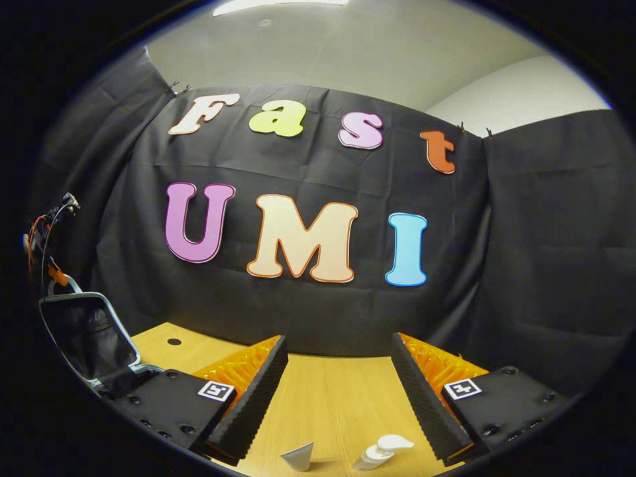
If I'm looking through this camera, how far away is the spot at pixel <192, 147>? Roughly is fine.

about 70 cm

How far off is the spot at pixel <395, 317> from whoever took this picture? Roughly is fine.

about 69 cm

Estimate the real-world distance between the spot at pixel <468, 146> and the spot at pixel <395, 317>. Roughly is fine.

about 111 cm

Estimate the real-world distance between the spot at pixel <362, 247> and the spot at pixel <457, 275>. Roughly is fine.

about 48 cm

